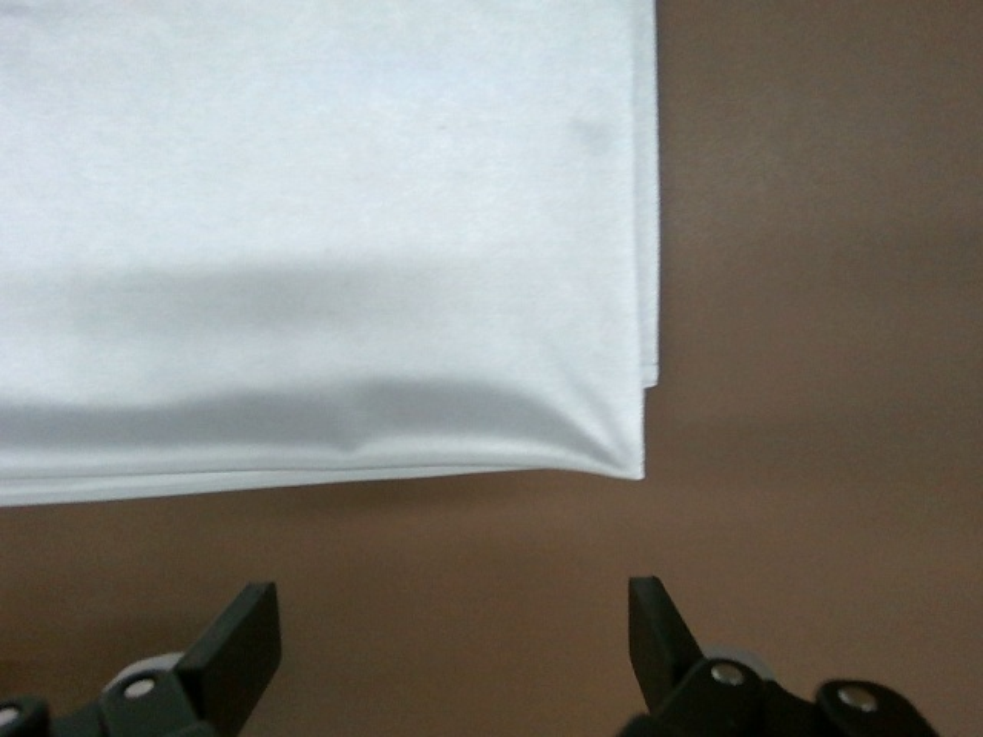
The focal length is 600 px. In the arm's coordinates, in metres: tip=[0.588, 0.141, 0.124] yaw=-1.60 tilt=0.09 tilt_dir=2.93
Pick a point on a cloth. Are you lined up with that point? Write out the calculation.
Cloth: pixel (323, 238)
Spot straight below the gripper: (472, 451)
Error right in the picture ≈ -0.064 m
Error up in the picture ≈ 0.096 m
Picture right, in the arm's axes = (cos(yaw), sin(yaw)) = (cos(-1.60), sin(-1.60)) = (-0.029, -1.000)
Picture up, in the arm's axes = (-sin(yaw), cos(yaw)) = (1.000, -0.029)
Move = error right × picture right + error up × picture up = -0.064 × (-0.029, -1.000) + 0.096 × (1.000, -0.029) = (0.098, 0.061) m
Target = tip + move = (0.588, 0.141) + (0.098, 0.061) = (0.686, 0.202) m
Length of the move = √(0.098² + 0.061²) = 0.115 m
Lined up (within 0.02 m)? 0.115 ≥ 0.02, so no
